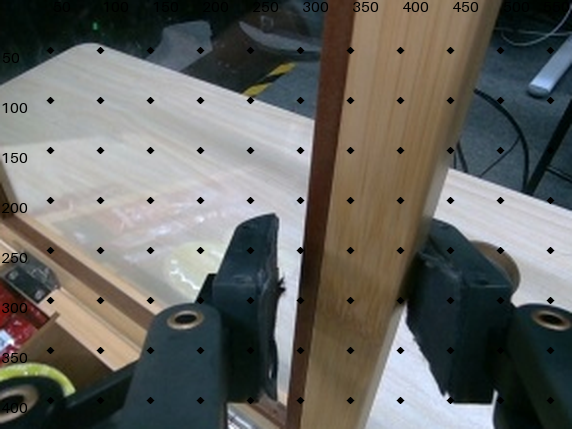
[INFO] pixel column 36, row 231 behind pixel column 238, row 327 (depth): 16 cm
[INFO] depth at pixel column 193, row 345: 6 cm
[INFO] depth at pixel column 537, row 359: 6 cm
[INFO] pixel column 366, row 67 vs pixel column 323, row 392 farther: pixel column 323, row 392
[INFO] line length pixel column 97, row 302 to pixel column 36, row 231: 7 cm
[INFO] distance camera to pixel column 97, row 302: 20 cm
